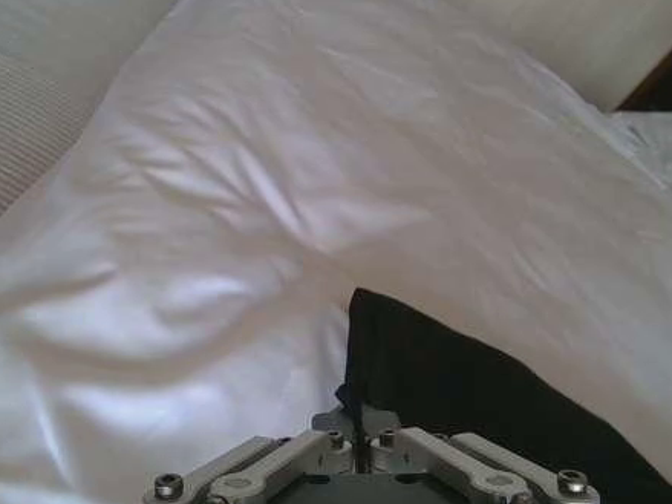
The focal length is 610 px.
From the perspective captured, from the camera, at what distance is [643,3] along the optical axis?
330.3 cm

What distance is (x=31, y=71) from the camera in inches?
27.75

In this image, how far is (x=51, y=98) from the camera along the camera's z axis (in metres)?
0.689

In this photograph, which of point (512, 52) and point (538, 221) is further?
point (512, 52)

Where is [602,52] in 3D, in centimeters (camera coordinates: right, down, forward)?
(148.4, -110.5, 345.8)

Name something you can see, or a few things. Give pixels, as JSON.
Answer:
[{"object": "black cloth", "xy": [499, 399]}]

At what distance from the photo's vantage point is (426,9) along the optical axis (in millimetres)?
1216

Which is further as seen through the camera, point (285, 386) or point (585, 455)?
point (585, 455)

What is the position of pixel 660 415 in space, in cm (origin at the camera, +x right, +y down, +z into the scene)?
(31.0, 15.7, 57.4)

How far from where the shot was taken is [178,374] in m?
0.298

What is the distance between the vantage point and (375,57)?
32.74 inches

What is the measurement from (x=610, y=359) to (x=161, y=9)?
861mm

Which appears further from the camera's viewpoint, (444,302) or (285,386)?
(444,302)

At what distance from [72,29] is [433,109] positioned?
49.5 centimetres

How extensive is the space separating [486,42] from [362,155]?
871 millimetres

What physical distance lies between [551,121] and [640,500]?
32.87 inches

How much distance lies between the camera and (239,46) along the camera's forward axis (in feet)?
2.033

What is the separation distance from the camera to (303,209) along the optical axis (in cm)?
47.4
